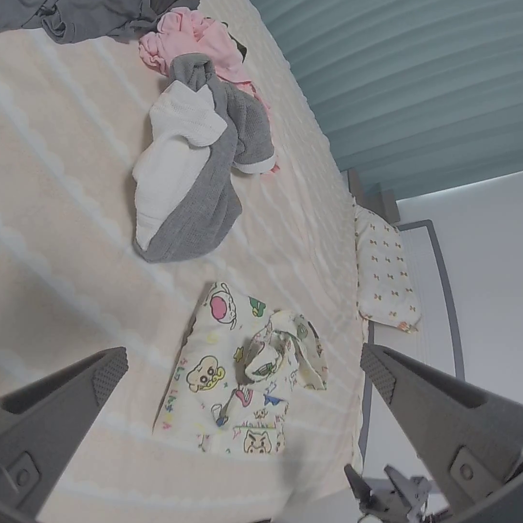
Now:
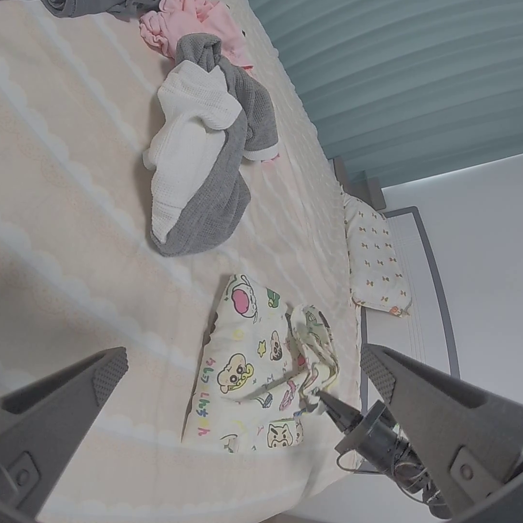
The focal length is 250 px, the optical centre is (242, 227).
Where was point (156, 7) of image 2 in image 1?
[154, 28]
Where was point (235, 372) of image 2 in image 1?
[206, 374]
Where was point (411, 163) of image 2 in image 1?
[427, 176]
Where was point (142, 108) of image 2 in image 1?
[136, 125]
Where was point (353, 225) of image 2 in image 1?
[364, 238]
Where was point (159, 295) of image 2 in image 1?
[141, 297]
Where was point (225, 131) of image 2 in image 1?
[210, 147]
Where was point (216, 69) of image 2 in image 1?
[204, 88]
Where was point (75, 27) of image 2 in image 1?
[75, 52]
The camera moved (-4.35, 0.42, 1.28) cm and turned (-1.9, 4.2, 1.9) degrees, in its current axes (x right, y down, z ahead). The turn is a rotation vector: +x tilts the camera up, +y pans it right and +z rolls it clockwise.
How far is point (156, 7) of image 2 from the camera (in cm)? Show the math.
Match in image 1: (154, 28)
Lens distortion: too large to triangulate
Estimated depth ≈ 27.8 cm
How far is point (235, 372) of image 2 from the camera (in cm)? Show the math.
Match in image 1: (206, 374)
Lens distortion: too large to triangulate
Estimated depth ≈ 24.4 cm
